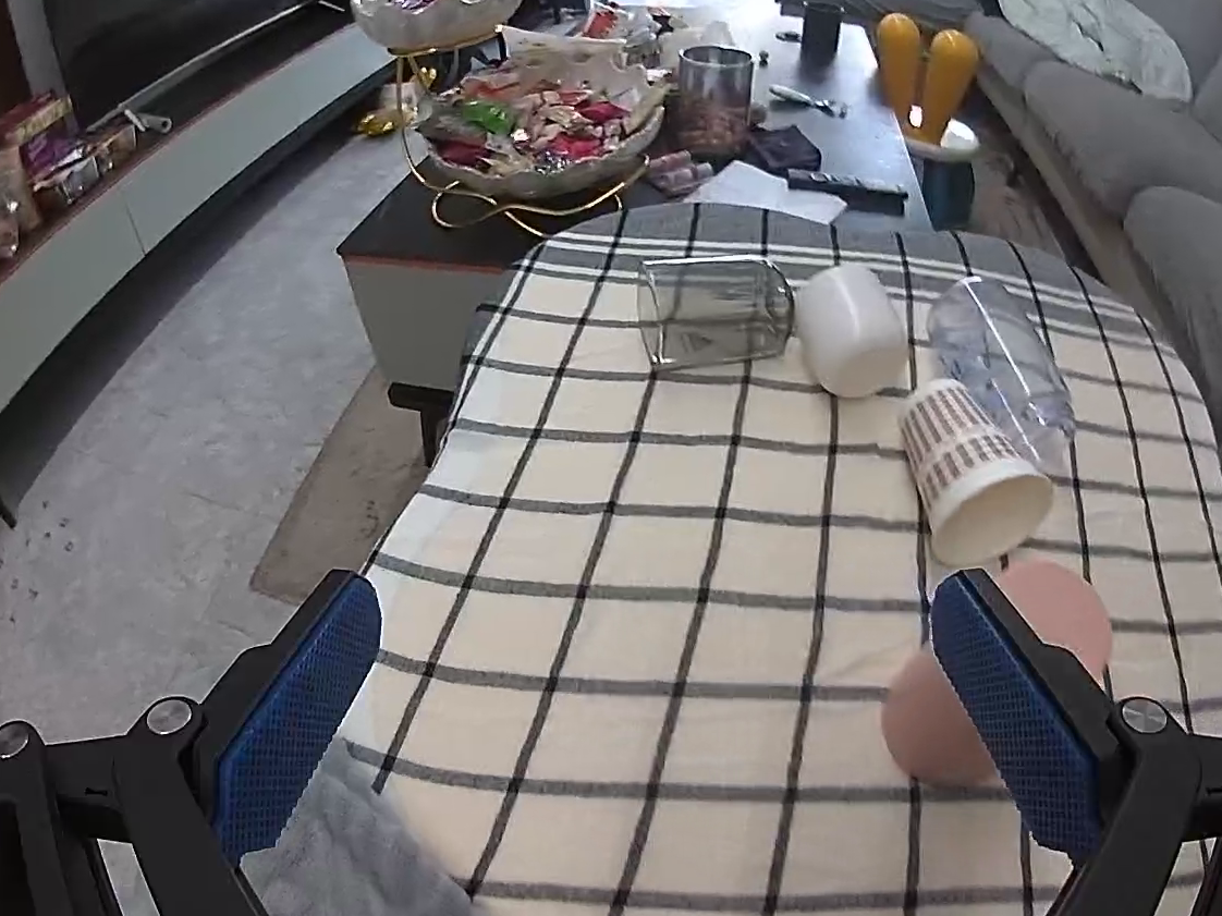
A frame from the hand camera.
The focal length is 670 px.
Is the white cup near (847, 321)'s width under 4 cm? Answer yes or no.

no

Which of the white cup near (847, 321) and the patterned paper cup near (987, 499) is at the front, depth-wise?

the patterned paper cup

What distance is there between the patterned paper cup near (987, 499) and the white cup near (847, 321)?

14.4 cm

